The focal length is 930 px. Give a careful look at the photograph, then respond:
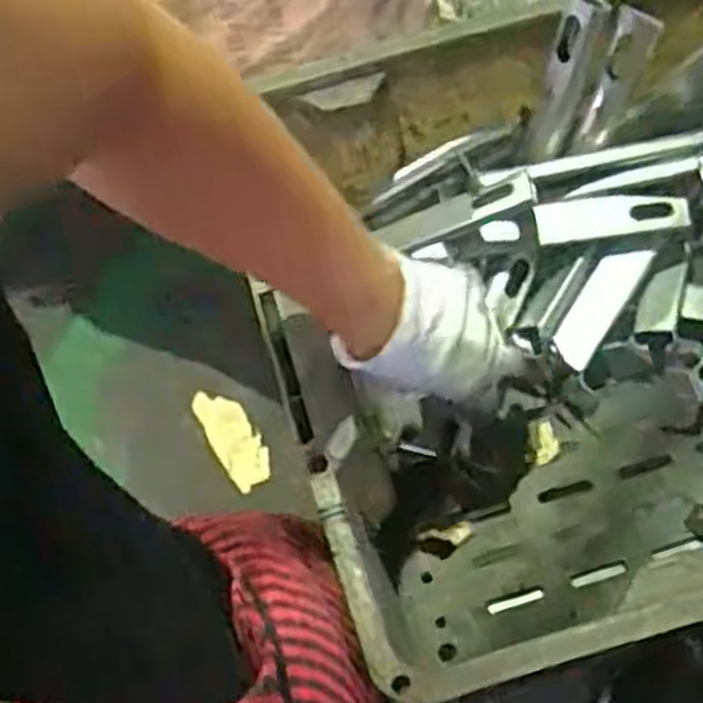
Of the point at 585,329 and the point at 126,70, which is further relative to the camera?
the point at 585,329

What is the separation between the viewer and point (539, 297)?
638 mm

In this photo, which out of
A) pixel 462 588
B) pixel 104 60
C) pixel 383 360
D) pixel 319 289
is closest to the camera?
pixel 104 60

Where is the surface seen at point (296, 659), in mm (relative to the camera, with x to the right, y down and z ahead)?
(-24, 136, 404)

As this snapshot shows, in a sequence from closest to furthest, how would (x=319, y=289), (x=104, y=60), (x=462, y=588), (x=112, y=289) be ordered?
(x=104, y=60) < (x=319, y=289) < (x=462, y=588) < (x=112, y=289)

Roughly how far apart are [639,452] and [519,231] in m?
0.17

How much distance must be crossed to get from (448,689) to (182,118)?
0.917ft

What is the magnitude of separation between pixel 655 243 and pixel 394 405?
0.21m

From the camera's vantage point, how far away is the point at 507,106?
67.3 cm

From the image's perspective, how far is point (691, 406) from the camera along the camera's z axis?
62.3 cm

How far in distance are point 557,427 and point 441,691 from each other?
249 millimetres

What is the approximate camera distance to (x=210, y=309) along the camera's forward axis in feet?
4.56

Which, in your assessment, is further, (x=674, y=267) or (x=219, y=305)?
(x=219, y=305)

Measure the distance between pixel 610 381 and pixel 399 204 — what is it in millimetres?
196

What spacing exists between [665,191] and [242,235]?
1.136ft

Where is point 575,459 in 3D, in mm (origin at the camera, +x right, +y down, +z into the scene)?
(154, 74, 626)

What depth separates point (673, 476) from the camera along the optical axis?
0.61 metres

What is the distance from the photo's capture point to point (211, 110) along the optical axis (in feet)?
1.17

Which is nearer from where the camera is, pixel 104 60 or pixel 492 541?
pixel 104 60

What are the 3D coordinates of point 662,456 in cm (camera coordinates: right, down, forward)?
(21.4, 7.2, 62.0)

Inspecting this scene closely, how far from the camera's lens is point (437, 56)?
0.61m

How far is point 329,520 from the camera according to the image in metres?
0.48

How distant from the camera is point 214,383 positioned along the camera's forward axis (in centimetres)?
139.4
